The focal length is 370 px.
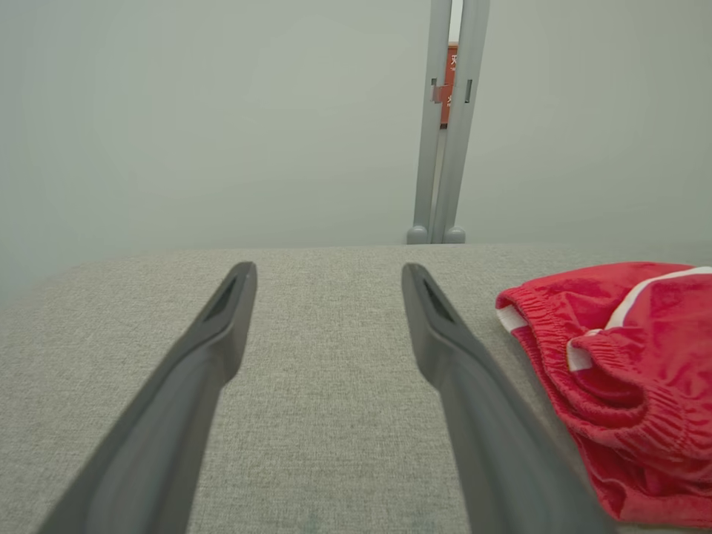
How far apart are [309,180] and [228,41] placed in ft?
0.839

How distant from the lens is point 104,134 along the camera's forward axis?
0.578 meters

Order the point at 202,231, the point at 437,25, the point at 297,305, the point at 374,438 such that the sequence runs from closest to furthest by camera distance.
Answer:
the point at 374,438
the point at 297,305
the point at 437,25
the point at 202,231

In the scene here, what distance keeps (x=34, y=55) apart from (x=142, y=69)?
17.8 cm

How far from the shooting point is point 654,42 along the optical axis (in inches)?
22.21

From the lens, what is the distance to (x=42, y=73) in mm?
516

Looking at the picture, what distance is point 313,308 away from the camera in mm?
290

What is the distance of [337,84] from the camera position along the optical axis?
1.888 feet

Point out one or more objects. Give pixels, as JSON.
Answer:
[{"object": "garment", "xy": [666, 386]}]

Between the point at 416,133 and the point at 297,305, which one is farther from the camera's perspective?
the point at 416,133

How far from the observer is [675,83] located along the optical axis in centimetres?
59.9

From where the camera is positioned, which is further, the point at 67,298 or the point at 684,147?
the point at 684,147

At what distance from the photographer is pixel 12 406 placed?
0.685 feet

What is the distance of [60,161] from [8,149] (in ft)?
0.315

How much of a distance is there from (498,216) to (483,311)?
47.1cm

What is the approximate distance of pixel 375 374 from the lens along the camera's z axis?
0.234 m

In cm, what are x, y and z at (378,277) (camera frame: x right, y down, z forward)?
(2.0, 0.9, 33.3)

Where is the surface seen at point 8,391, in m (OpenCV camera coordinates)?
(-0.236, 0.086, 0.219)
